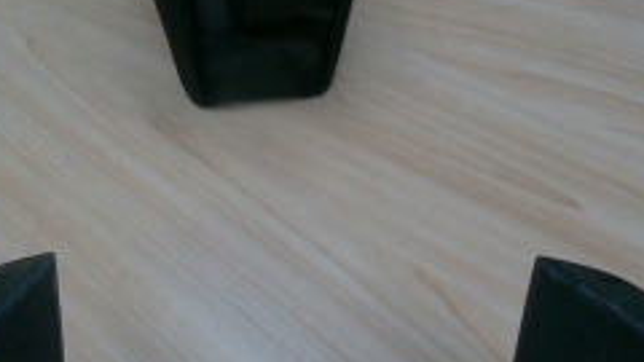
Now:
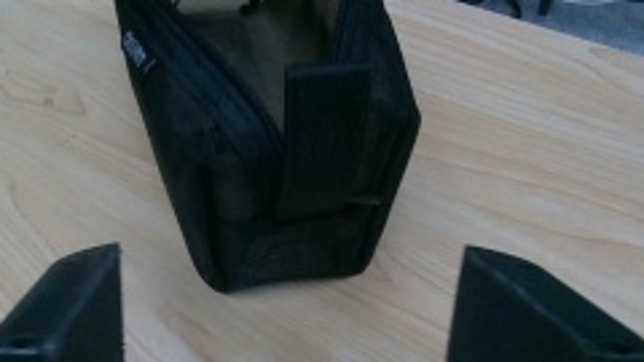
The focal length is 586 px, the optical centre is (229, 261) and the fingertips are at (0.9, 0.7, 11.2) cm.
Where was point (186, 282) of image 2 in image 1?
[176, 102]
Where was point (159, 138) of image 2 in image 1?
out of view
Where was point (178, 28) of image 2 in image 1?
out of view
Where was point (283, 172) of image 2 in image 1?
out of view
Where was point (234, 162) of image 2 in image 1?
out of view
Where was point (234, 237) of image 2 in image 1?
[213, 47]
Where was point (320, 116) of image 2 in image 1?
out of view
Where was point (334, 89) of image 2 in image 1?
out of view
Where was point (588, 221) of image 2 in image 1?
[519, 62]
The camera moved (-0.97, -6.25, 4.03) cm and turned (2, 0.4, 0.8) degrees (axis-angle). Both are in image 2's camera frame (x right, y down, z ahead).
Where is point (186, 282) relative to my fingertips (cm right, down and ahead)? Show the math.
Same point in image 1: (176, 102)
Lens distortion: small
With the camera's turn undone = (176, 102) rotated by (-2, -0.4, -0.8) degrees = (170, 124)
Parallax in y = 124 − 282 = -158 px
Pixels from centre = 124 − 261 = -137 px
Depth = (focal length × move down − pixels from centre × move ahead) ÷ parallax = (586 × (-6.25) − (-137) × 4.03) ÷ (-158) = (-3662.5 − (-552.11)) ÷ (-158) = -3110.39 ÷ (-158) = 19.7 cm
Right of the camera = (x − centre x) × depth ÷ focal length = (186 − 229) × 19.7 ÷ 586 = -1.4 cm
Down from the camera = (y − centre y) × depth ÷ focal length = (282 − 261) × 19.7 ÷ 586 = 0.7 cm
Offset = (right, down, depth) − fingertips = (-1.4, 0.7, 19.7) − (0.9, 0.7, 11.2) = (-2.3, 0.0, 8.5) cm
Between the fingers? no
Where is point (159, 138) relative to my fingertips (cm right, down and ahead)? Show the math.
Same point in image 1: out of view, so can't triangulate
Depth by eye ≈ 16.4 cm
Right of the camera = (x − centre x) × depth ÷ focal length = (159 − 229) × 16.4 ÷ 586 = -2.0 cm
Down from the camera = (y − centre y) × depth ÷ focal length = (138 − 261) × 16.4 ÷ 586 = -3.4 cm
Offset = (right, down, depth) − fingertips = (-2.0, -3.4, 16.4) − (0.9, 0.7, 11.2) = (-2.9, -4.1, 5.2) cm
Between the fingers? no
